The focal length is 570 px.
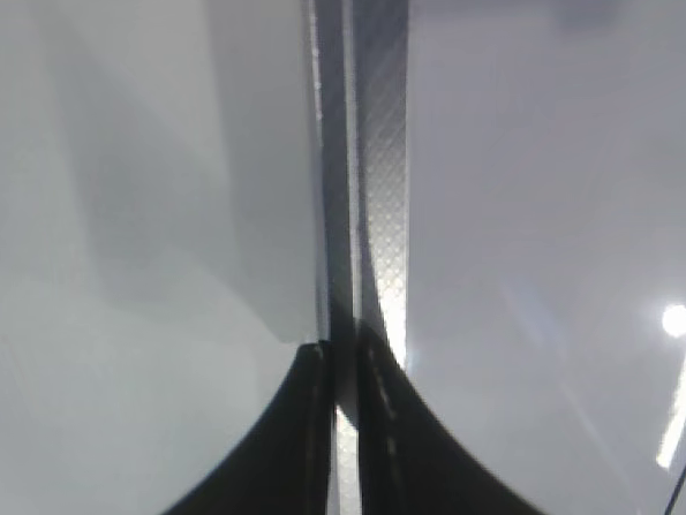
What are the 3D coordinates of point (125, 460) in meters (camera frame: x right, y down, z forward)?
(-0.053, 0.050, 0.141)

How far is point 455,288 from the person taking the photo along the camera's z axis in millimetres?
121

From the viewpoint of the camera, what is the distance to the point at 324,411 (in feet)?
0.296

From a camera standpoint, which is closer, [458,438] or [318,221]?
[318,221]

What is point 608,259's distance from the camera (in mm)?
126

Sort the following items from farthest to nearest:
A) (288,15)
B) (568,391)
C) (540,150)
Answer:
(568,391), (540,150), (288,15)

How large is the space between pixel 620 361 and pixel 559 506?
0.052m

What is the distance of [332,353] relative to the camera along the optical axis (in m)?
0.112

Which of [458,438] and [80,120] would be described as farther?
[458,438]

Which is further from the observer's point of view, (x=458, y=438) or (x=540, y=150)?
(x=458, y=438)

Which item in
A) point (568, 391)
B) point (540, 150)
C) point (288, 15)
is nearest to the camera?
point (288, 15)

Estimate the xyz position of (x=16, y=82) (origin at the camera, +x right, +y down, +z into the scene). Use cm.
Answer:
(-5.6, -3.0, 9.7)

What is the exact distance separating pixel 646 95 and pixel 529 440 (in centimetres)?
8.7

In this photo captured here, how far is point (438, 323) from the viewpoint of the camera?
12.5 cm

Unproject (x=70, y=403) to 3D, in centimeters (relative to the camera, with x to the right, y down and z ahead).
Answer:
(-6.2, 3.3, 13.1)

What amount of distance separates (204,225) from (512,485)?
0.108 metres

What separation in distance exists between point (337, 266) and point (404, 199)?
0.061 ft

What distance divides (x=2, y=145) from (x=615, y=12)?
4.38 inches

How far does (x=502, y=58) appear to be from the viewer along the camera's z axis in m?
0.100

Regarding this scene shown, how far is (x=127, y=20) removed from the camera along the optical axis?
3.73 inches

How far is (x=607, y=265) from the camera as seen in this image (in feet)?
0.416

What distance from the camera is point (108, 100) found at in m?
0.101
